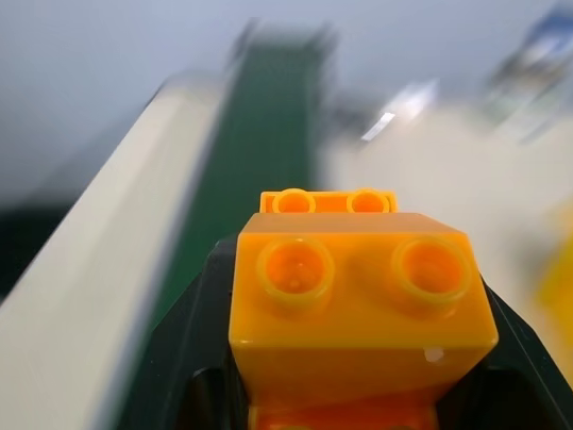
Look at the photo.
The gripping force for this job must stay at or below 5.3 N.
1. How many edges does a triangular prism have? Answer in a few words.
Nine edges
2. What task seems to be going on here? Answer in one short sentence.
A gripper seems to be picking up or moving toy building blocks.
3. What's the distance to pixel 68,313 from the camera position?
about 29.1 centimetres
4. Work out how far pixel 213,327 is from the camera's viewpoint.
about 6.3 centimetres
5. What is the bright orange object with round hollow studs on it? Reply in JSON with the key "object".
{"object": "toy building block"}
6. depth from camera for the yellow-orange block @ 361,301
about 6.0 centimetres
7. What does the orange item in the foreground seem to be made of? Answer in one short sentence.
It seems to be made of smooth, shiny plastic.
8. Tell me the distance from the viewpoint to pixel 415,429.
about 6.6 centimetres
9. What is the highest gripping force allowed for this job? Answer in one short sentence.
The highest gripping force allowed is 5.3 N.
